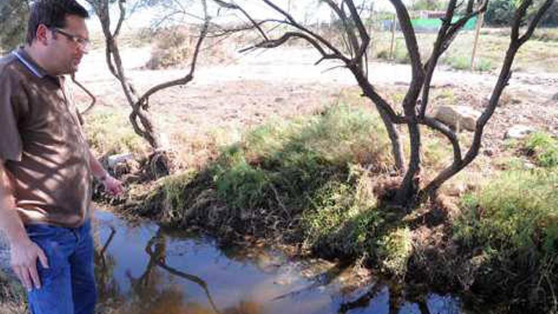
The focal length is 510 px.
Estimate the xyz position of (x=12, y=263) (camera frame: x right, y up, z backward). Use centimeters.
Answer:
(-106, -42, -204)

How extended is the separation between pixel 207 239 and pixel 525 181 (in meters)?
3.03

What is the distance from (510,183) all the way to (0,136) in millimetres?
3863

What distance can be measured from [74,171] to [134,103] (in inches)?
166

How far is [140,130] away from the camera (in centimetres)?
641

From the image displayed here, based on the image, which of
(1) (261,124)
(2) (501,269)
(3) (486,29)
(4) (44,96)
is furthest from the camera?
(3) (486,29)

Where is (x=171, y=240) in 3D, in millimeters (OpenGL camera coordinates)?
(-1112, -859, -5320)

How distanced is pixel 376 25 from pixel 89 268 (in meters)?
5.52

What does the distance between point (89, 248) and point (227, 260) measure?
2395 millimetres

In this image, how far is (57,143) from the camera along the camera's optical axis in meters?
2.21

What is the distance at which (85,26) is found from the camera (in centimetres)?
220

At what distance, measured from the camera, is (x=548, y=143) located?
211 inches

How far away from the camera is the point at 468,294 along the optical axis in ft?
13.2

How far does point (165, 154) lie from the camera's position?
6.27 m

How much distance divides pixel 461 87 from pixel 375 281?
5264 millimetres

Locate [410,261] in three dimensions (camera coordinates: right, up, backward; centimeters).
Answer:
(110, -87, -432)

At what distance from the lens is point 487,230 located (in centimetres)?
412

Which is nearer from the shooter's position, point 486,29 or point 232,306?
point 232,306

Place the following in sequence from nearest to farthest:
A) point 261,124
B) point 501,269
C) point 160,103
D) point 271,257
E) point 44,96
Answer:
1. point 44,96
2. point 501,269
3. point 271,257
4. point 261,124
5. point 160,103

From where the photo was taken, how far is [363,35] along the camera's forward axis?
4.07m

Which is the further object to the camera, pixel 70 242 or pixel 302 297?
pixel 302 297

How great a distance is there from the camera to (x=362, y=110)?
239 inches
